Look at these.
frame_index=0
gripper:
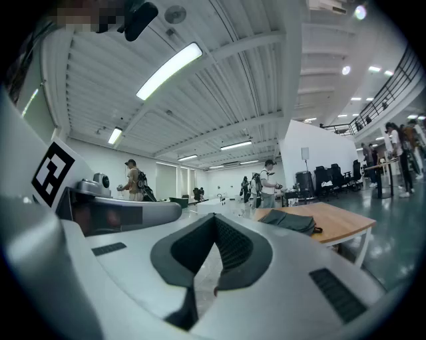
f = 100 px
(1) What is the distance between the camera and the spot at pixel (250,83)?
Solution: 1.53 meters
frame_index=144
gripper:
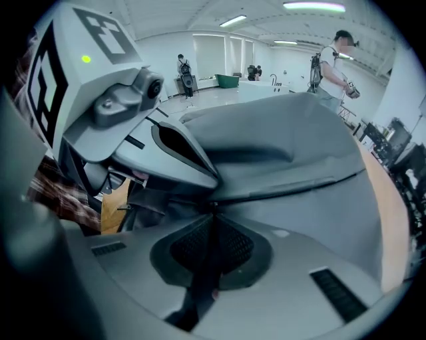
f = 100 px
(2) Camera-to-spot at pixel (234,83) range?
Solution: 4.01 meters
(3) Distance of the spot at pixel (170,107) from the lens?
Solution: 2.96 meters
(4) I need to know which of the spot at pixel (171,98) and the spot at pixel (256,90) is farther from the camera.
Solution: the spot at pixel (171,98)
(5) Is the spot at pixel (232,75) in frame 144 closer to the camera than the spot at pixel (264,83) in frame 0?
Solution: no
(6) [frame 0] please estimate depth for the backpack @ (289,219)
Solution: 0.70 meters
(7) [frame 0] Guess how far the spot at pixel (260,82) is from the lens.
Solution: 1.48 meters
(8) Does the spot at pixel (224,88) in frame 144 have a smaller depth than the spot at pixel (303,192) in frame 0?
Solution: no
